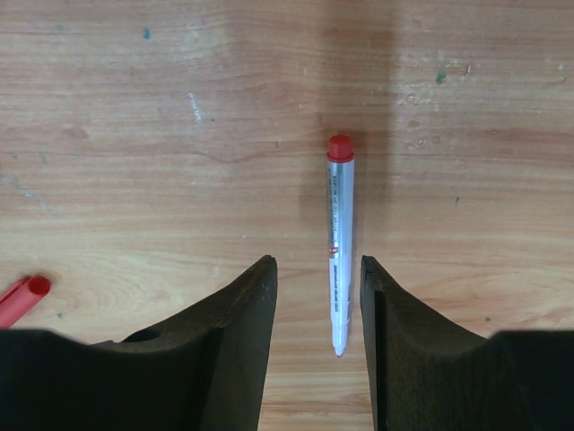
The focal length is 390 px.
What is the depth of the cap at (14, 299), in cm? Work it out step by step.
Actual span: about 1.5 cm
Endpoints: (7, 291), (27, 312)
Span in the image = sqrt((27 - 7)^2 + (312 - 291)^2) = 29 px
Depth = focal length * actual span / span in the image = 390 * 1.5 / 29 = 20.2 cm
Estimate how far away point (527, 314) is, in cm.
20.8
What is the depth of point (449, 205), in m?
0.170
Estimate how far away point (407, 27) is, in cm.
13.0
